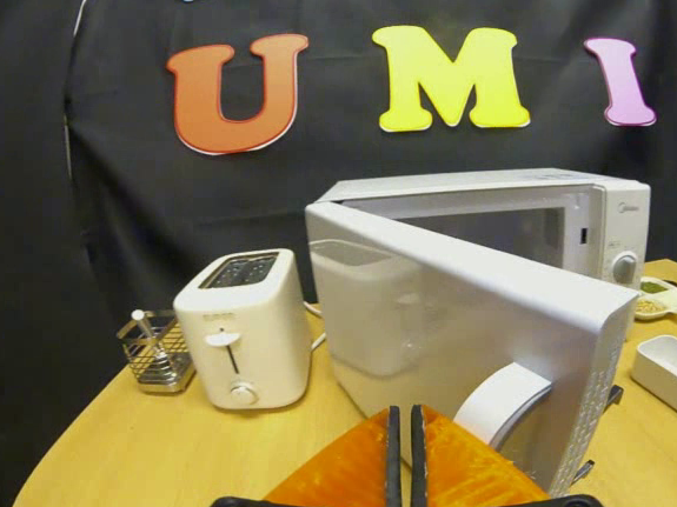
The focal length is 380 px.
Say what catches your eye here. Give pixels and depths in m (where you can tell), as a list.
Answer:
- white toaster [243,327]: 0.361 m
- wire basket [153,351]

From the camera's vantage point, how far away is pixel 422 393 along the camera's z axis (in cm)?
21.0

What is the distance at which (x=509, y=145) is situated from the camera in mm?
740

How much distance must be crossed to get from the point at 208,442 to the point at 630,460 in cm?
41.5

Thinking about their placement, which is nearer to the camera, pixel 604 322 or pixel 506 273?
pixel 604 322

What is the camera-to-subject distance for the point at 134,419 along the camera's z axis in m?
0.376

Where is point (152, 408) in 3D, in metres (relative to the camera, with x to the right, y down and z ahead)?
(-0.247, 0.217, 0.401)

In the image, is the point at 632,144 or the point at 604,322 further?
the point at 632,144

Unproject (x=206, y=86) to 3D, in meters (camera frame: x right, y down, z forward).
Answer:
(-0.294, -0.387, 0.687)

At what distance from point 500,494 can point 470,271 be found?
10.3 centimetres

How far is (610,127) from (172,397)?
1.057 meters

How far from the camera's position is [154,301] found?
2.528 ft

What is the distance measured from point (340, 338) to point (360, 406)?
0.086 m

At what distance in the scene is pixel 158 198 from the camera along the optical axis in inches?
28.40

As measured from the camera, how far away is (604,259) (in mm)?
358

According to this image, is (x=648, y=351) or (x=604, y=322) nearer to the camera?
(x=604, y=322)

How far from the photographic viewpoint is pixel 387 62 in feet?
2.319

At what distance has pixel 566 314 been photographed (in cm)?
10.6
